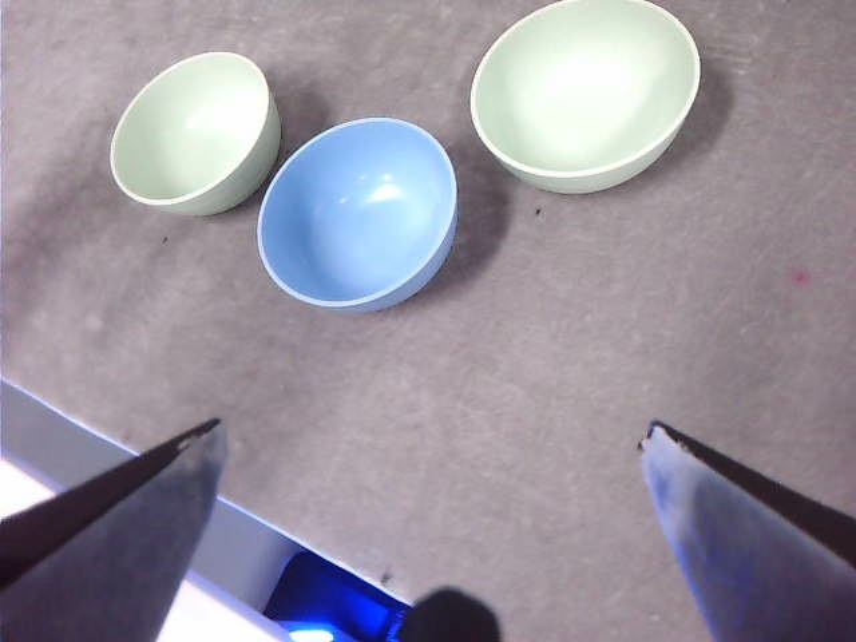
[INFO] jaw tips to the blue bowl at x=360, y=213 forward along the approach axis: 32.4 centimeters
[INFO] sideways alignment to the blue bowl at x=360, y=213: Left 5.6 centimeters
